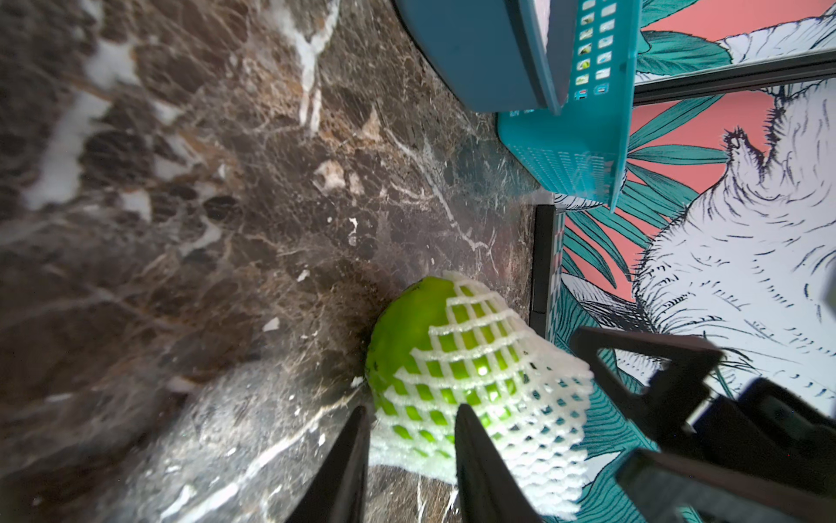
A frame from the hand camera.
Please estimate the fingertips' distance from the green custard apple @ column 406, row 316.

about 0.040m

